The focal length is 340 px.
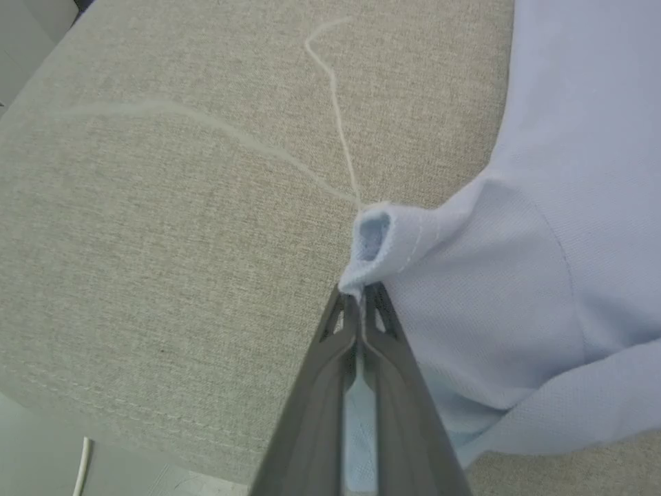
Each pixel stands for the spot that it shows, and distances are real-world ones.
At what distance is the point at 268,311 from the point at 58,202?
0.376ft

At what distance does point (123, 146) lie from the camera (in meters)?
0.171

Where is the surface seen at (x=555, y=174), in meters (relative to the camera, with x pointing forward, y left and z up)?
(0.127, -0.091, 0.030)

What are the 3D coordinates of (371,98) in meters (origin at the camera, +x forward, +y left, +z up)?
(0.162, -0.020, 0.072)

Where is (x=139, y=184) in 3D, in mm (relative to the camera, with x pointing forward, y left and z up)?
(163, 87, 29)

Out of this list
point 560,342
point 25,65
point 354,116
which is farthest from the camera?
point 25,65

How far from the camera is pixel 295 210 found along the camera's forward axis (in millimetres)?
150

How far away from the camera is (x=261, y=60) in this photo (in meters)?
0.177

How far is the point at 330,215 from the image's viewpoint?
147 mm

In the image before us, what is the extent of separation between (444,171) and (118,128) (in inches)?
6.27

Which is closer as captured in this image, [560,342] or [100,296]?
[560,342]

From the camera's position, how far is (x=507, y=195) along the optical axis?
125mm

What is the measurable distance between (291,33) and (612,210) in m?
0.178

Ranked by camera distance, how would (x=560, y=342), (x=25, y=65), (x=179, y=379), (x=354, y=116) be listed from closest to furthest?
(x=560, y=342), (x=179, y=379), (x=354, y=116), (x=25, y=65)

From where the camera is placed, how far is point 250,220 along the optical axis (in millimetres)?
151

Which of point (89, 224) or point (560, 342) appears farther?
point (89, 224)

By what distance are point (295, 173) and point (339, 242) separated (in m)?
0.038

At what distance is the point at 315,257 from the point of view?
143mm

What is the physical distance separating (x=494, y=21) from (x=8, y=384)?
0.957ft

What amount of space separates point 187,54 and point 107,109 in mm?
50

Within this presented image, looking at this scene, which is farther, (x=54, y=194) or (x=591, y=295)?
(x=54, y=194)

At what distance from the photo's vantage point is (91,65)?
0.198m

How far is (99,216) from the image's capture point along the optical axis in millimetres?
161
